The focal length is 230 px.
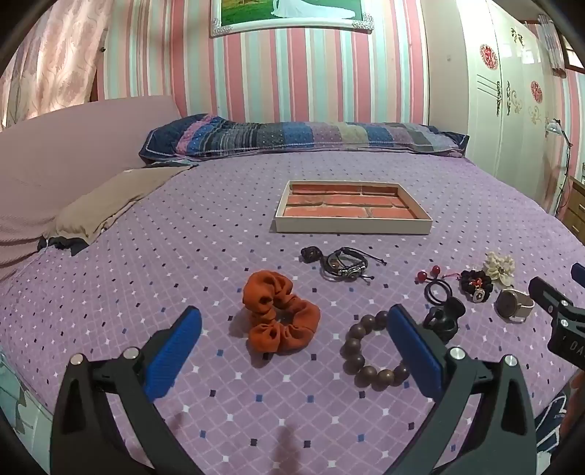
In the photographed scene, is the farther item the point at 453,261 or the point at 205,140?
the point at 205,140

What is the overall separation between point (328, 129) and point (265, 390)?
129.4 cm

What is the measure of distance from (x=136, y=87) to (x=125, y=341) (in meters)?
1.791

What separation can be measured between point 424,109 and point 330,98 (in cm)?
88.7

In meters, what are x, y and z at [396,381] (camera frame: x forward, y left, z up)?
(0.189, -0.112, -0.153)

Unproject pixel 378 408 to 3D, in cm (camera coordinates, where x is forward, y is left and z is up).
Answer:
(16.7, -8.7, -17.0)

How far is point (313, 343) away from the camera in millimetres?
239

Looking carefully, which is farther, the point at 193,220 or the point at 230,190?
the point at 230,190

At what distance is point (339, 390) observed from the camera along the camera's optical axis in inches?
7.48

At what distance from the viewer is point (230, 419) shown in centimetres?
16.4

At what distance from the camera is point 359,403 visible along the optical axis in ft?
0.575

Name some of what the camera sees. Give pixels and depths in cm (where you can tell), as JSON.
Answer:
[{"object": "black scrunchie", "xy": [475, 285], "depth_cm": 25.7}, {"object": "watch", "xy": [514, 305]}, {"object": "wooden bead bracelet", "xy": [369, 350]}, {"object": "dark leather bracelet", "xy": [343, 268]}, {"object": "orange scrunchie", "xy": [279, 316]}, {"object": "tan cloth", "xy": [113, 197], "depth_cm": 64.3}]

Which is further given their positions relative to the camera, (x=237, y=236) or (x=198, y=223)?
(x=198, y=223)

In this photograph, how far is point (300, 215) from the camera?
1.684ft

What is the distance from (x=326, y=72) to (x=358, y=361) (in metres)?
1.945

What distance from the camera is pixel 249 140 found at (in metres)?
1.187

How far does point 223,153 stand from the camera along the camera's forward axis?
3.898ft

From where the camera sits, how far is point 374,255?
372mm
